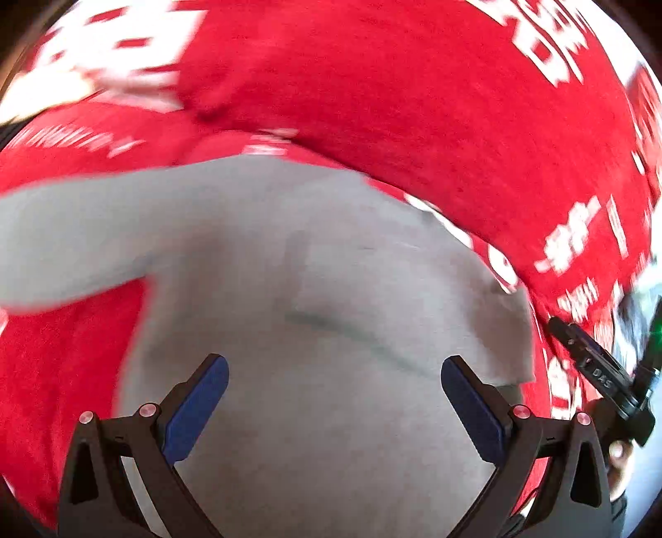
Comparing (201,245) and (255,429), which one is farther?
(201,245)

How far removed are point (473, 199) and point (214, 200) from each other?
33.9 centimetres

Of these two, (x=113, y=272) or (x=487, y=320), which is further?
(x=487, y=320)

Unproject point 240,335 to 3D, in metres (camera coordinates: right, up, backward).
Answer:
(-0.057, -0.034, -0.150)

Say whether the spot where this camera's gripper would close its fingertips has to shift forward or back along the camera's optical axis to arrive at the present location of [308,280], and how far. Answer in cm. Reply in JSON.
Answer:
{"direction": "forward", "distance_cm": 6.2}

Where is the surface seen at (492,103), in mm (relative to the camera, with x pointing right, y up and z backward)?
(193, 213, -204)

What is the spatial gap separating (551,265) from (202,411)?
62.7cm

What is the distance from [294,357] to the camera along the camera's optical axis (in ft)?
0.526

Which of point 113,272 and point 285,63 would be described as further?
point 285,63

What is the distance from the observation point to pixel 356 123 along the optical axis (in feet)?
0.844

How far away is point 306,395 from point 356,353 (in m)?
0.050

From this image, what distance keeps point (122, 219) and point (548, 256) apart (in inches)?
25.79

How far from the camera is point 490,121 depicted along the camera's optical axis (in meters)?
0.223

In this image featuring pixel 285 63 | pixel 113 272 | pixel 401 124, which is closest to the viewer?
pixel 113 272

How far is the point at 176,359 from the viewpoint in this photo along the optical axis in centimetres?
12.6

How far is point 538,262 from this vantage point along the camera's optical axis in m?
0.407

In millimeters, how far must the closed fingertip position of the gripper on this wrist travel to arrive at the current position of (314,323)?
49

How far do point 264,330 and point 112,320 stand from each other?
0.368 ft

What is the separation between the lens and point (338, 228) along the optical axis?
23.5 centimetres

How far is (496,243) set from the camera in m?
0.394

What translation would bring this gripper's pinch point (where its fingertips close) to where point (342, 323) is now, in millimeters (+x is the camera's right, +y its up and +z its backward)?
(8, 4, -58)

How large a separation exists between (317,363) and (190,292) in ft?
0.315

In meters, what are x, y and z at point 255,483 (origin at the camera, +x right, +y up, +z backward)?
(-0.046, -0.121, -0.113)

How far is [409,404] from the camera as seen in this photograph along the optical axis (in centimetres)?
18.1

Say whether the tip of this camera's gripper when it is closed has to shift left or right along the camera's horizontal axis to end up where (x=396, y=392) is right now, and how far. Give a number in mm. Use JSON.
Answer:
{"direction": "right", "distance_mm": 51}

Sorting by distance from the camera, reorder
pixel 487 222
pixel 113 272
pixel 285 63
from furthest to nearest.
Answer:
pixel 487 222
pixel 285 63
pixel 113 272

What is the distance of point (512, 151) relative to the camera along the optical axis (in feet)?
0.808
